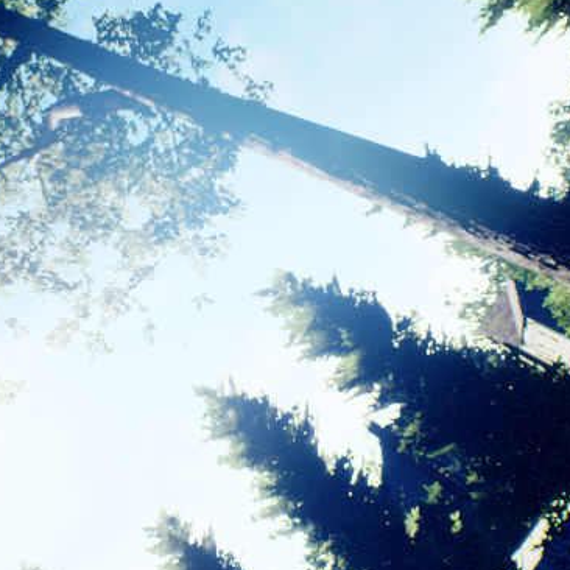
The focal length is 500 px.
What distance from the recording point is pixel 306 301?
17870 millimetres

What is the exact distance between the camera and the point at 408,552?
16554mm

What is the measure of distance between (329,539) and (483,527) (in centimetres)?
450

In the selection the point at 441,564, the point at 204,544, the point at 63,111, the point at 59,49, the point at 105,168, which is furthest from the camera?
the point at 204,544

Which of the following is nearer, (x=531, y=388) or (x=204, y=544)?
(x=531, y=388)

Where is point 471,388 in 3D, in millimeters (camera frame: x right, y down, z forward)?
(5447, 3057, 16486)

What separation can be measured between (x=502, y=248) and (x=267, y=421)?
15.6 m

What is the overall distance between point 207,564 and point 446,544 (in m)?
8.14

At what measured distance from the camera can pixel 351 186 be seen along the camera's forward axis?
5.35 metres

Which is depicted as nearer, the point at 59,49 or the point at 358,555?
the point at 59,49

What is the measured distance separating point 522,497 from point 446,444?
2.32m

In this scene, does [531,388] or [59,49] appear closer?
[59,49]

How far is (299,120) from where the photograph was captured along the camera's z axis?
18.7ft

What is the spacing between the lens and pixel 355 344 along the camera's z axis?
671 inches

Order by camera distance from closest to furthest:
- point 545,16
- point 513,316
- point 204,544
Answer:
1. point 204,544
2. point 545,16
3. point 513,316

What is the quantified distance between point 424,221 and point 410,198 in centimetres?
27

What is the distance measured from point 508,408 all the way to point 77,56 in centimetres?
1394

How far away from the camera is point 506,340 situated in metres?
50.3

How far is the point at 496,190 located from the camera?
4.78 m

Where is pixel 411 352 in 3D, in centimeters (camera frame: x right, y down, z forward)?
(385, 207, 1687)

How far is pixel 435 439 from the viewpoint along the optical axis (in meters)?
15.4

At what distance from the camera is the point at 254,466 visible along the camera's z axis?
18938 mm

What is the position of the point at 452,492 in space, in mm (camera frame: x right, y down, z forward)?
(12048, 15385, 41022)
